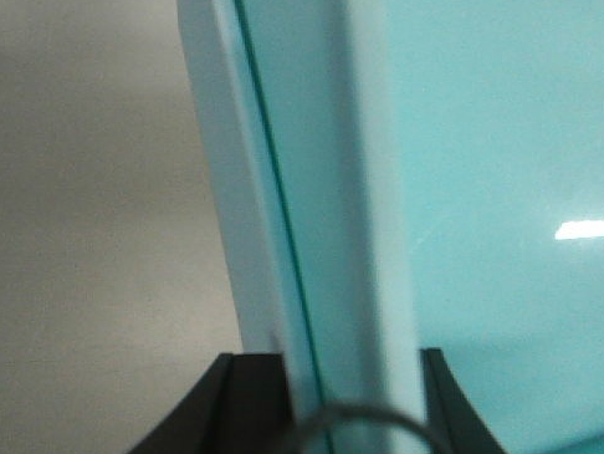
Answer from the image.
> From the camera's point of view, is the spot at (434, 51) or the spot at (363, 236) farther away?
The spot at (434, 51).
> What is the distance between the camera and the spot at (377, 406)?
7.4 cm.
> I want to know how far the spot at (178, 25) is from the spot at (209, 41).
38.6 cm.
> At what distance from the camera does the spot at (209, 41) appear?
14.3 cm.
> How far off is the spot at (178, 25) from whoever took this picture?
50.0 cm.
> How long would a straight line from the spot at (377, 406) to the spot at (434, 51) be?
11.0 cm.
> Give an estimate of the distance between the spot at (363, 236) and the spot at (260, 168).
3.3 cm.
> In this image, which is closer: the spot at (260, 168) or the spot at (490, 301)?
The spot at (260, 168).
